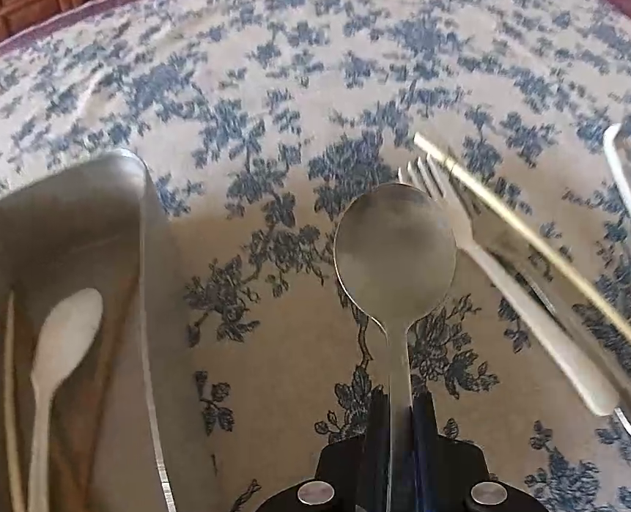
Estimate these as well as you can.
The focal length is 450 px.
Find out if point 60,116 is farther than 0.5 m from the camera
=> No
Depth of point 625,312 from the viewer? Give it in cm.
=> ~18.0 cm
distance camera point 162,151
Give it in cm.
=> ~28.3 cm
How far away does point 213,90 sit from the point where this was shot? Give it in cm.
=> ~32.5 cm
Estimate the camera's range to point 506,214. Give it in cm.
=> ~20.1 cm
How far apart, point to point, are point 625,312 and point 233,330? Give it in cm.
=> ~18.7 cm
